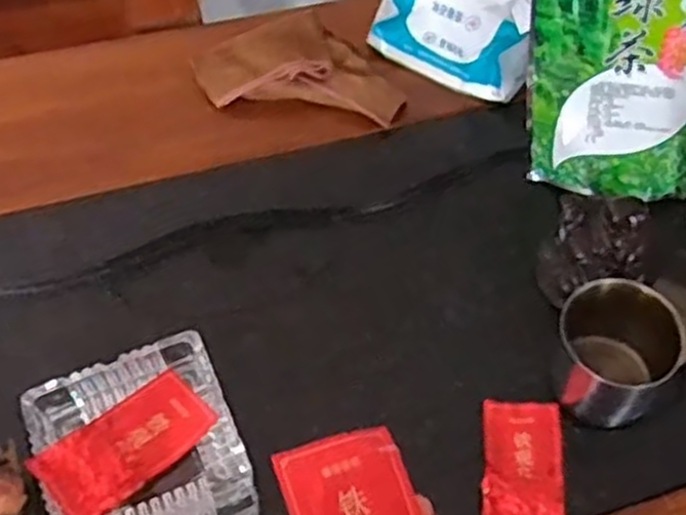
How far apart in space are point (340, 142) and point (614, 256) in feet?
0.92

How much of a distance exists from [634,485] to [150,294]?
437 mm

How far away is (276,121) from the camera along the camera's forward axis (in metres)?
0.78

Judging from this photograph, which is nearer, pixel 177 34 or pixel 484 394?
pixel 484 394

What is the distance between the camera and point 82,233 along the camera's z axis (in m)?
0.71

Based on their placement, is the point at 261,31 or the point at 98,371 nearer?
the point at 98,371

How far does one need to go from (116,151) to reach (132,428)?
28.6 centimetres

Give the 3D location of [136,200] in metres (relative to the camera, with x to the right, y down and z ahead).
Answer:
(-0.175, -0.049, 0.728)

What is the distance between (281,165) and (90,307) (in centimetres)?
20.3

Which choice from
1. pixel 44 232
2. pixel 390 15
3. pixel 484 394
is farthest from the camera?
pixel 390 15

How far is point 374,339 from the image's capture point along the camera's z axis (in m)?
0.67

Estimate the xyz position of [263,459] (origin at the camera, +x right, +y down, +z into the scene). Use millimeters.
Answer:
(-60, 153, 628)

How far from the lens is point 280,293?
0.69 metres

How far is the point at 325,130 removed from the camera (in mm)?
774

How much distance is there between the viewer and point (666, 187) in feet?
2.24

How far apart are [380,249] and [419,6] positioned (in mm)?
263

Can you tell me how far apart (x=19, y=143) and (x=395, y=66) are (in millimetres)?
353

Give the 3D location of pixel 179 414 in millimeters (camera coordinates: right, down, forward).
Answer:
(-111, 108, 575)

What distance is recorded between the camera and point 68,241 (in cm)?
70.7

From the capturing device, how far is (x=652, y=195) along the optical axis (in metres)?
0.68

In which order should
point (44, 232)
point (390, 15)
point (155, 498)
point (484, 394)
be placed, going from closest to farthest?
point (155, 498) → point (484, 394) → point (44, 232) → point (390, 15)

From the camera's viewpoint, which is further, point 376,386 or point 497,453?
point 376,386

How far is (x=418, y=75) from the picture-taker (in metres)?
0.81
